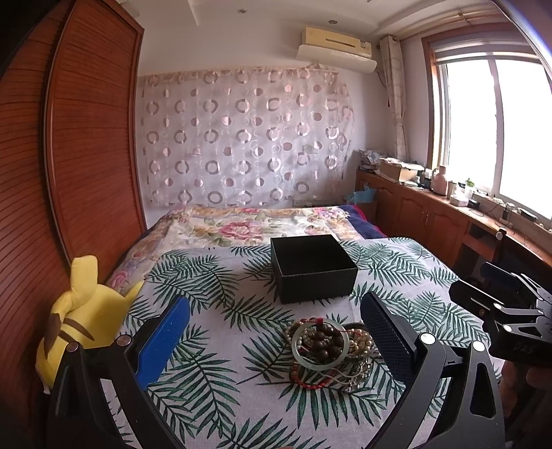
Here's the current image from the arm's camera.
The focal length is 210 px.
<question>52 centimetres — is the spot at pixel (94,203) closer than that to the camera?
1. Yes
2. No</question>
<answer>2.</answer>
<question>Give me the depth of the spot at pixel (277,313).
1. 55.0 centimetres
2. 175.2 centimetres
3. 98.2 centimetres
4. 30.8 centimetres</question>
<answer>4.</answer>
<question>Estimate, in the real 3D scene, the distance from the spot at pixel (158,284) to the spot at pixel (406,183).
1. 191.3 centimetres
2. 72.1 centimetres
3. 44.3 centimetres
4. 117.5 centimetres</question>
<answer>1.</answer>
